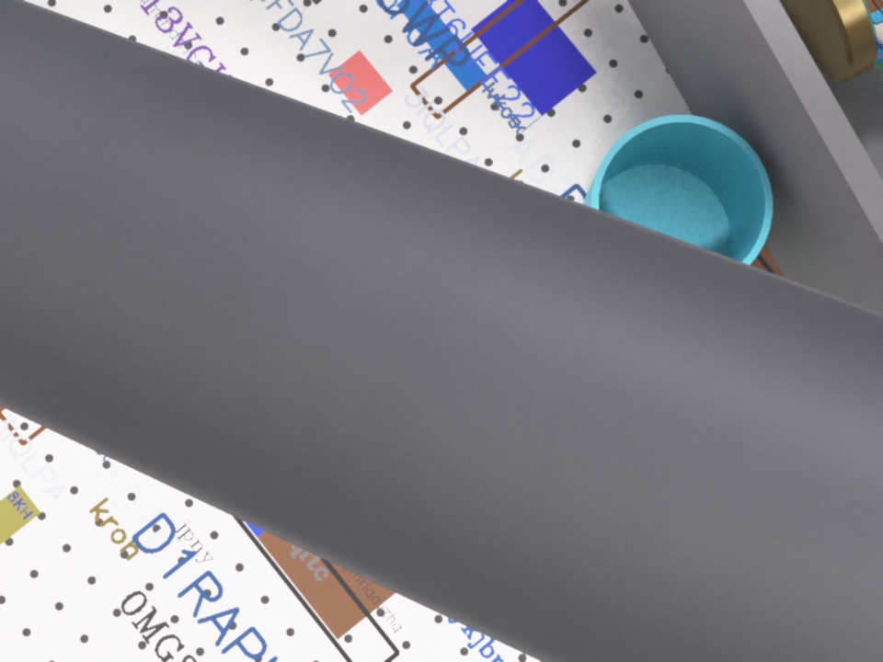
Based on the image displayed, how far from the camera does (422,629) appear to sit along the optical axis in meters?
0.84

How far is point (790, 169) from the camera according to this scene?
2.470 ft

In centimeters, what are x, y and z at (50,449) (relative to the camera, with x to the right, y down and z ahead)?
(-17.5, 5.3, 84.9)

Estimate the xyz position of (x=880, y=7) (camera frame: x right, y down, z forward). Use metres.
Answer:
(0.184, -0.136, 0.794)

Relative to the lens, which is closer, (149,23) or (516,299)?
(516,299)

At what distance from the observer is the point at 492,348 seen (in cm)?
25.0

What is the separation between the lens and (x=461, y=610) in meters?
0.27

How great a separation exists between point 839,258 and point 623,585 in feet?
1.74

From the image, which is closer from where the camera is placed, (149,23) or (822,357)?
(822,357)

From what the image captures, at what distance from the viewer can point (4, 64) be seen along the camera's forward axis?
290mm

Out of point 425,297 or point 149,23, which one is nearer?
point 425,297

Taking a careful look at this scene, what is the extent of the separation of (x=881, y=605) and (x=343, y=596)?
0.63 m

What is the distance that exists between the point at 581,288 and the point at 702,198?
0.61 metres

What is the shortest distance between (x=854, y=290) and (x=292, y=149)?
20.32 inches

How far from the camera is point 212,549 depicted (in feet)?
2.77

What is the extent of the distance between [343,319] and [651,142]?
561 mm

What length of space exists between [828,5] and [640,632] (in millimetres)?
594

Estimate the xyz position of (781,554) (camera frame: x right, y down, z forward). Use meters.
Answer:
(0.042, 0.027, 0.232)

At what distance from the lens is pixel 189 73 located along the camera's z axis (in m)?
0.29

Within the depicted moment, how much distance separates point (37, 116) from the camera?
0.929ft

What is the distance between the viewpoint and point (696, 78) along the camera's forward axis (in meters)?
0.82
